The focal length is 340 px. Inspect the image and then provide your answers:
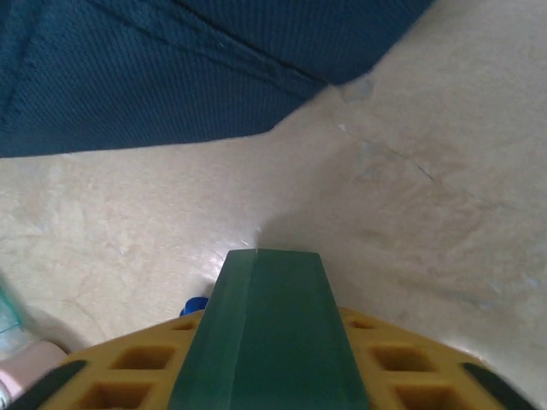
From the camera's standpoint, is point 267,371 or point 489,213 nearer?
point 267,371

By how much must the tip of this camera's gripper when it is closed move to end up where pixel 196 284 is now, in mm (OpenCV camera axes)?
(-29, -7, 26)

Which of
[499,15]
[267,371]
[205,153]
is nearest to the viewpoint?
[267,371]

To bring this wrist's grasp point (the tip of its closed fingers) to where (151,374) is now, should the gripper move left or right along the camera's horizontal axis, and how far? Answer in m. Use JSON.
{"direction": "left", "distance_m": 0.023}

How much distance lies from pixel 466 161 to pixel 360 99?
3.2 centimetres

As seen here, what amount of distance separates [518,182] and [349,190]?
0.041 m

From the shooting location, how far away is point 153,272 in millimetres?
125

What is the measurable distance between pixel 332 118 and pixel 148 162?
0.218ft

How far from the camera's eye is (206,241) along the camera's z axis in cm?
11.5

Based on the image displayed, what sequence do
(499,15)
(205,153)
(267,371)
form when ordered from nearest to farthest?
(267,371) < (499,15) < (205,153)

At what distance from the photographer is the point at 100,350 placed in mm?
68

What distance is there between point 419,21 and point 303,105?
3.5 cm

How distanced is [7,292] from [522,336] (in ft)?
0.690

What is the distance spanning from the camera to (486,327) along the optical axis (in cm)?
8.9

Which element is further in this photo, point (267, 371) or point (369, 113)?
point (369, 113)

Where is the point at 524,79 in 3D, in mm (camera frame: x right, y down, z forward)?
(58, -29, 77)

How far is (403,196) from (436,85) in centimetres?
2.9

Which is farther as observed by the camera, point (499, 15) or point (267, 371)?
point (499, 15)

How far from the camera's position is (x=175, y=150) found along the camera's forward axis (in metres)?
0.114

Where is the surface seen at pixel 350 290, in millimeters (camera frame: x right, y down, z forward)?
(23, 26, 101)

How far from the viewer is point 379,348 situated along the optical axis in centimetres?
7.2

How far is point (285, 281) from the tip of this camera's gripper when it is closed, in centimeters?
1.9

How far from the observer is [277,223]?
106mm

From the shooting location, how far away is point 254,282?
82 mm

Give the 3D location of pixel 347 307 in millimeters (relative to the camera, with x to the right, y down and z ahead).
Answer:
(22, 32, 103)

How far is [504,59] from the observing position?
78mm

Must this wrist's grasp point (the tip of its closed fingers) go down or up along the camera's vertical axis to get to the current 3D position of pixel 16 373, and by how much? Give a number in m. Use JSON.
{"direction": "down", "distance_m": 0.038}
